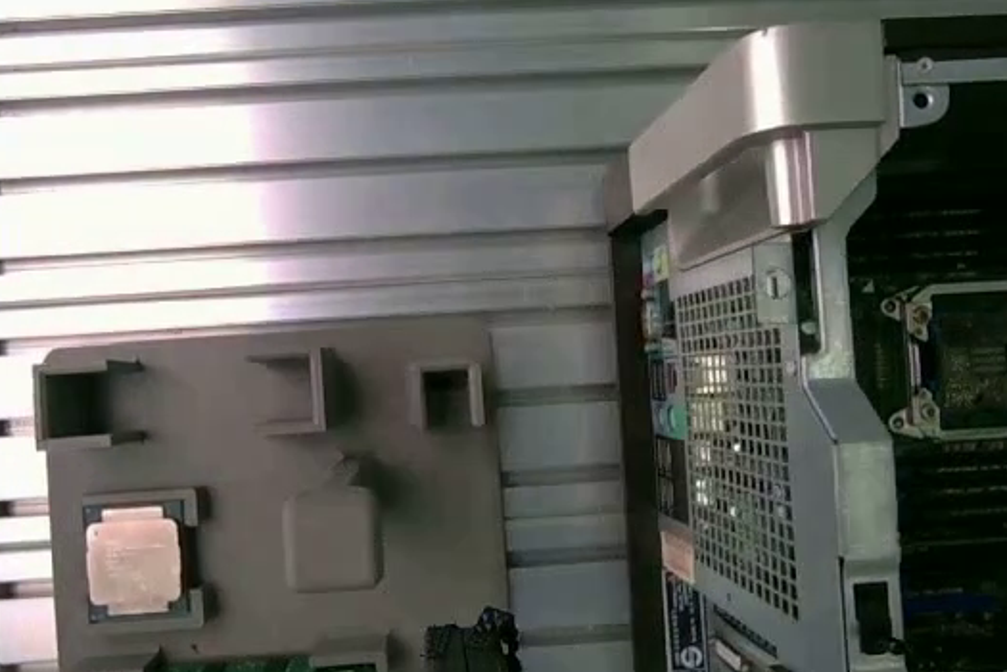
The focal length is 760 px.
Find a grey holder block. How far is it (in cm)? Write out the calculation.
Location: (444, 386)
Opposite edges: (409, 397), (482, 393)
Span in the image = √((482 − 409)² + (397 − 393)²) = 73 px
Physical span ≈ 3.2 cm
Distance from the camera = focal length × physical span / span in the image = 760 × 3.2 / 73 = 33.3 cm
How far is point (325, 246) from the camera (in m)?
0.379
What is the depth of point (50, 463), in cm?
36.6
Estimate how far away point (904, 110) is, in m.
0.215
